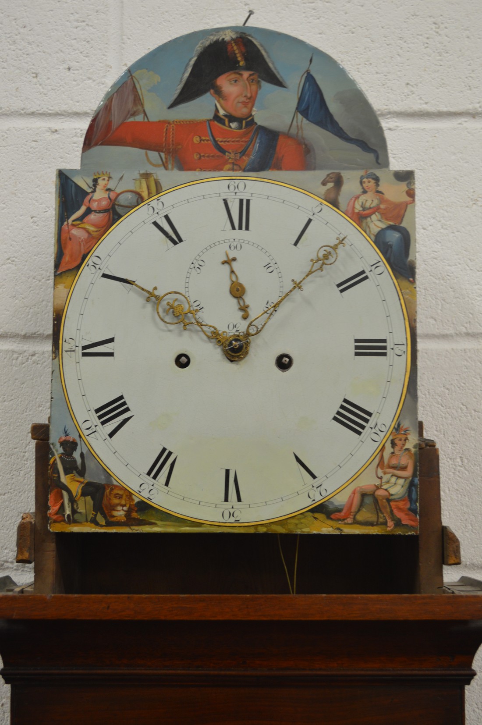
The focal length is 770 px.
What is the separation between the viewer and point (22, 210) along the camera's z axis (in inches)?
49.9

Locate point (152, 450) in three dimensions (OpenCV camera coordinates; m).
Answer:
(-0.11, 0.10, 0.91)

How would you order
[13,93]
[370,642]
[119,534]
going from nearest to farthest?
[370,642] < [119,534] < [13,93]

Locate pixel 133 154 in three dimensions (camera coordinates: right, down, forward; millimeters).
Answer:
(-141, -272, 1002)

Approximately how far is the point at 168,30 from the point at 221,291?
594mm

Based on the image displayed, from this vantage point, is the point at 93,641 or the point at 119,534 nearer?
the point at 93,641

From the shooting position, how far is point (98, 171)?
3.15 ft

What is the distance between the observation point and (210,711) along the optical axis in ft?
2.95

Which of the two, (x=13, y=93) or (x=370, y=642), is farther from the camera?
(x=13, y=93)

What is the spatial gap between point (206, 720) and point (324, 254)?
572 mm

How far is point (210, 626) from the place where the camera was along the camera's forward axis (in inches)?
34.5

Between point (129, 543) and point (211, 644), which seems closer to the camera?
point (211, 644)

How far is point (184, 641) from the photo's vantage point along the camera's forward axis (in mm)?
885

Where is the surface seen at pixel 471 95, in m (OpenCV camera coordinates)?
(0.38, -0.44, 1.27)

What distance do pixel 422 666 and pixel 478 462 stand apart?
403mm

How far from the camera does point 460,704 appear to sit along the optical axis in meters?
0.89

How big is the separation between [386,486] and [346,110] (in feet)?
1.62

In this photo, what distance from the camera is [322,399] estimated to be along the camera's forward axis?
91 cm

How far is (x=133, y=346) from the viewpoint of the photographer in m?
0.93

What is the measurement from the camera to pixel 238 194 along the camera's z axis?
0.95m

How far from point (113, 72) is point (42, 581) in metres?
0.83

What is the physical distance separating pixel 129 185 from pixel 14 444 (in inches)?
19.2

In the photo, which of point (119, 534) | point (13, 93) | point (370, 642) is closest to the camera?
point (370, 642)
